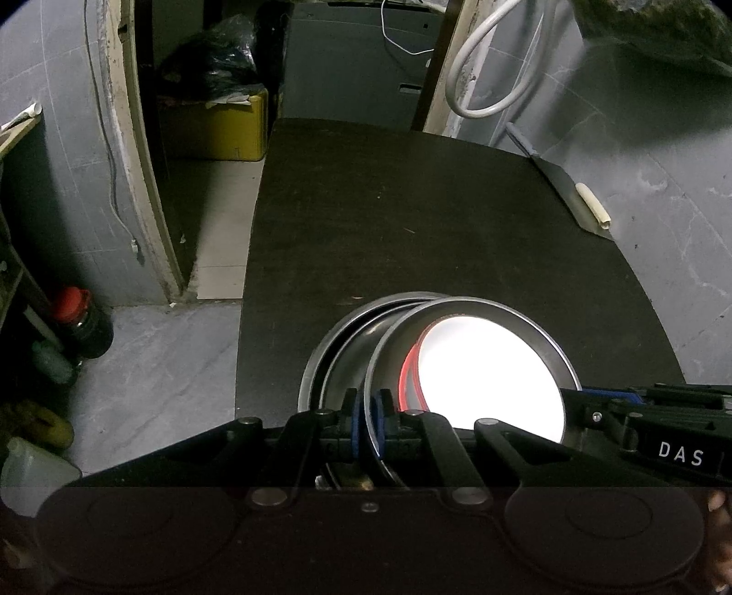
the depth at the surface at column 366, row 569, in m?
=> That's 0.041 metres.
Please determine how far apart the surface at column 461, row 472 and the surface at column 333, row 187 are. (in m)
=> Just about 0.308 metres.
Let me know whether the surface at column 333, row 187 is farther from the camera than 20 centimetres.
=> yep
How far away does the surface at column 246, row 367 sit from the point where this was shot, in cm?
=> I'd estimate 20.6 centimetres.
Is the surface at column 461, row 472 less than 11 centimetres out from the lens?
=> yep
